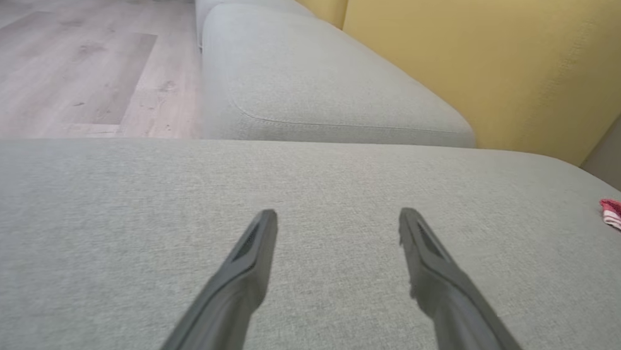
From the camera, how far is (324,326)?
0.171 m

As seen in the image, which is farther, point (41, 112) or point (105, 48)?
point (105, 48)

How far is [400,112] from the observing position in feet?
1.993

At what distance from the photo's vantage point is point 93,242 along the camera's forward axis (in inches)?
7.77

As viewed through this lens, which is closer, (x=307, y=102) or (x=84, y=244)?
(x=84, y=244)

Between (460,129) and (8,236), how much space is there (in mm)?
701

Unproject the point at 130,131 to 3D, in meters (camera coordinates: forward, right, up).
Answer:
(1.028, -0.573, 0.137)

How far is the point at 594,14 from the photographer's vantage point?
0.521 m

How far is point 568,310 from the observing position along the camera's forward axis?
0.207 m

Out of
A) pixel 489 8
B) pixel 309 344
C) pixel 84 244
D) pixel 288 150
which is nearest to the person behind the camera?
pixel 309 344

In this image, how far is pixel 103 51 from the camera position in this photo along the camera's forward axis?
160.6 cm

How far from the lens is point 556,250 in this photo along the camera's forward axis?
264 millimetres

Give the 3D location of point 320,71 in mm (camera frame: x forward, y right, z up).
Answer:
(664, 21, 219)

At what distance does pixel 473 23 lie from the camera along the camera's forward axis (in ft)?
2.443

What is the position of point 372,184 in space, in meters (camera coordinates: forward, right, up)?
(0.304, 0.062, -0.010)

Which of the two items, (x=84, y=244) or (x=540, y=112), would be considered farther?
(x=540, y=112)

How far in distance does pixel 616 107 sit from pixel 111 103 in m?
1.519

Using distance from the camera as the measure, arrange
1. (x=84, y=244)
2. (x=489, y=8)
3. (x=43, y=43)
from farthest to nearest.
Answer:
(x=43, y=43) > (x=489, y=8) > (x=84, y=244)

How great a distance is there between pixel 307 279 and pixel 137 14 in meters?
2.820

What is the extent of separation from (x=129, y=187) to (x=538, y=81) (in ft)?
2.384

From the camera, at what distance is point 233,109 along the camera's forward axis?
21.32 inches

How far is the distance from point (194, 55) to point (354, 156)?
68.52 inches

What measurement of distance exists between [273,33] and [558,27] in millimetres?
681
